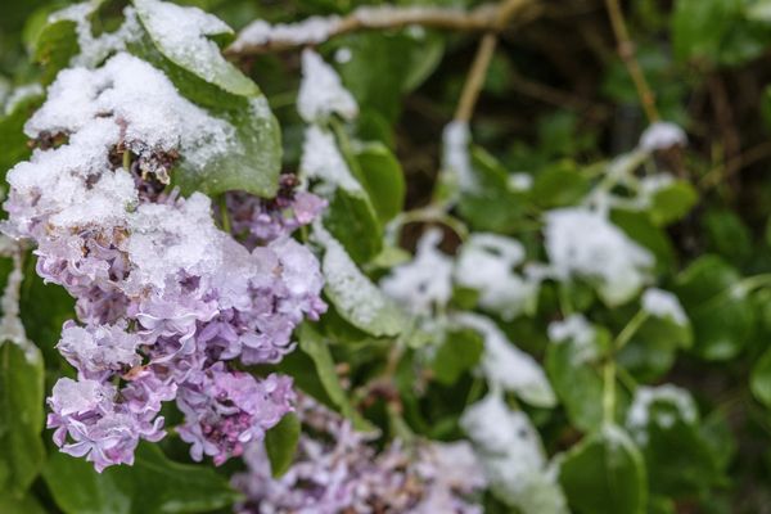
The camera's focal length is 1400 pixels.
### How wide is the green leaf @ (239, 156) where the fingers would close on it? Round it. Reply in plain English.
The width of the green leaf @ (239, 156) is 4 cm.

### what is distance of the green leaf @ (239, 156) to the camera
Round it. Reply in plain English.
The range from the camera to the green leaf @ (239, 156) is 51 cm.

